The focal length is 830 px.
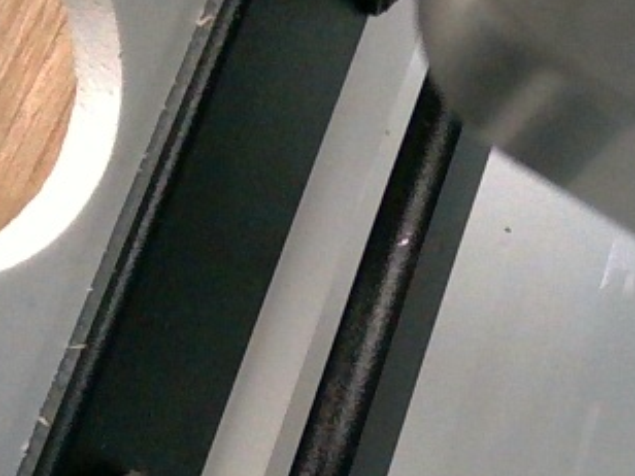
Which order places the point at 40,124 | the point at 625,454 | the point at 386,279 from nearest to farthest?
1. the point at 386,279
2. the point at 40,124
3. the point at 625,454

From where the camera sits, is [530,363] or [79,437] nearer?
[79,437]

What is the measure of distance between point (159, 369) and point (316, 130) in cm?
4.1

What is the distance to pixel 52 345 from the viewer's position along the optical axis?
0.094 metres

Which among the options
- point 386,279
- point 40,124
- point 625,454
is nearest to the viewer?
point 386,279

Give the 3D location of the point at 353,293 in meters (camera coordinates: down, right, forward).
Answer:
(0.006, 0.004, 0.094)

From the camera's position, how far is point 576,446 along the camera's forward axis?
240 millimetres

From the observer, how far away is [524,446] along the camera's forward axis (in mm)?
247

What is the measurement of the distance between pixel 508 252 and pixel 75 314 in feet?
0.661

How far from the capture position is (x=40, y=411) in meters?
0.093

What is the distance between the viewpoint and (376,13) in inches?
5.03

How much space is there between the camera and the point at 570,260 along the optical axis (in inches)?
10.40

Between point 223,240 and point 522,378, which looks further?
point 522,378

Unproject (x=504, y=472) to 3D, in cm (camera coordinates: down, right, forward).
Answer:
(7.3, 5.8, 24.6)

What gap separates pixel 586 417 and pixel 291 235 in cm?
16.1

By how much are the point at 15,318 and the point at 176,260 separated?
0.067 feet

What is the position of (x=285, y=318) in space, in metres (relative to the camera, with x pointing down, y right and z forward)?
(0.011, -0.004, 0.115)

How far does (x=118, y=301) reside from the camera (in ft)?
0.318

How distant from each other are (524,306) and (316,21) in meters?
0.171

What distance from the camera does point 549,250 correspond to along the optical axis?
26.9 centimetres

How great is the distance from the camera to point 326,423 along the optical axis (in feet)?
0.293

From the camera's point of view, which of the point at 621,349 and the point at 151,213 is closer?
the point at 151,213

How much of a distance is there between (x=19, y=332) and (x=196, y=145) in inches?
1.18
